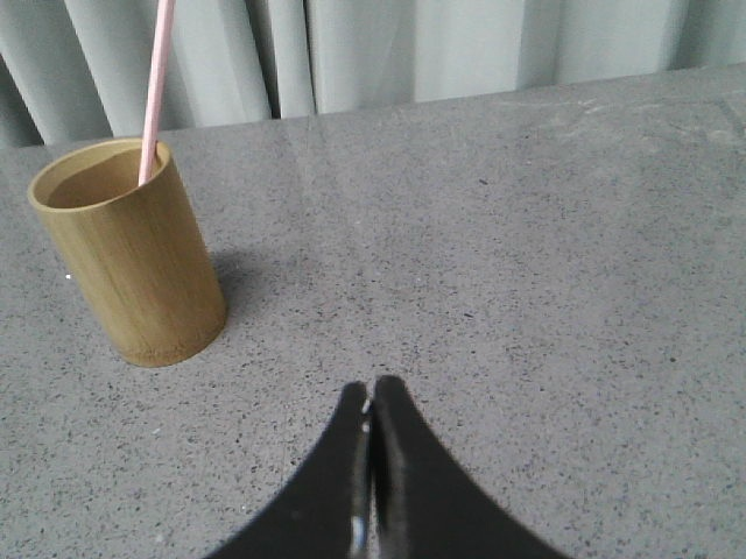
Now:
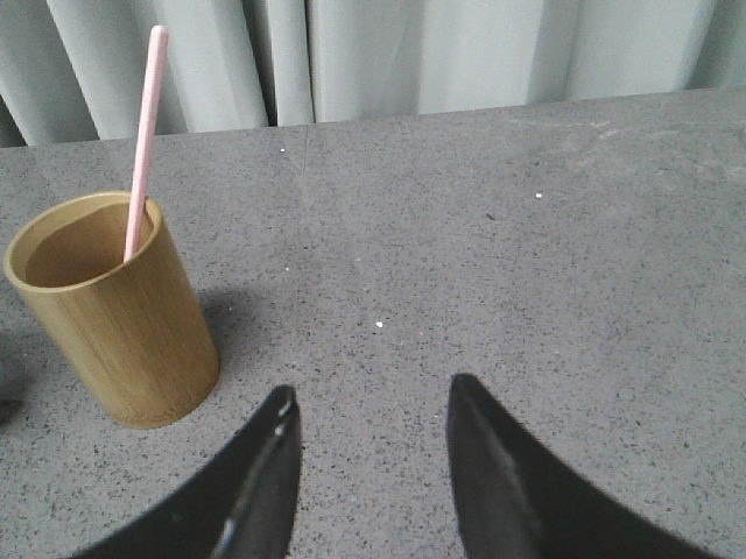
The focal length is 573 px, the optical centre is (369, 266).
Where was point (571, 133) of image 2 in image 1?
[560, 110]
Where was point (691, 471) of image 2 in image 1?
[678, 380]
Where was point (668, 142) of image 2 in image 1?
[652, 113]
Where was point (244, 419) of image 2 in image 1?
[250, 355]
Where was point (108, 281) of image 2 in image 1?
[122, 202]
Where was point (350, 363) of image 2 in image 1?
[350, 306]
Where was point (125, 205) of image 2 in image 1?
[137, 151]
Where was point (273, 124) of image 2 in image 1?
[276, 116]
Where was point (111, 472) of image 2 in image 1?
[124, 403]
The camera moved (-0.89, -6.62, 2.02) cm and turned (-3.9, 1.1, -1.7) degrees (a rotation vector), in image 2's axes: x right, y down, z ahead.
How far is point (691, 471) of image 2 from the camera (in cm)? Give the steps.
Match in image 1: (678, 380)
Lens distortion: small
With the camera's turn undone = (678, 380) rotated by (3.9, -1.1, 1.7) degrees = (658, 348)
Disparity in y = 348 − 471 = -123 px
Pixels from centre = 348 − 266 = 82 px
Depth = (focal length × move down − pixels from centre × move ahead) ÷ disparity = (573 × (-6.62) − 82 × 2.02) ÷ (-123) = (-3793.26 − 165.64) ÷ (-123) = -3958.9 ÷ (-123) = 32.2 cm
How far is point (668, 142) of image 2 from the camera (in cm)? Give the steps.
Match in image 1: (652, 113)
Lens distortion: small
With the camera's turn undone = (652, 113) rotated by (3.9, -1.1, 1.7) degrees = (649, 81)
Disparity in y = 81 − 142 = -61 px
Pixels from centre = 81 − 266 = -185 px
Depth = (focal length × move down − pixels from centre × move ahead) ÷ disparity = (573 × (-6.62) − (-185) × 2.02) ÷ (-61) = (-3793.26 − (-373.7)) ÷ (-61) = -3419.56 ÷ (-61) = 56.1 cm
